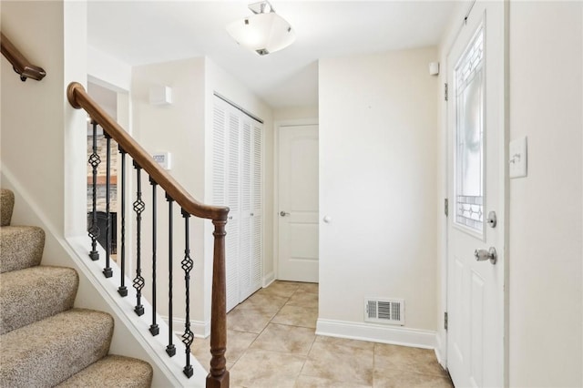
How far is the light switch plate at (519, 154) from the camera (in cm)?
100.7
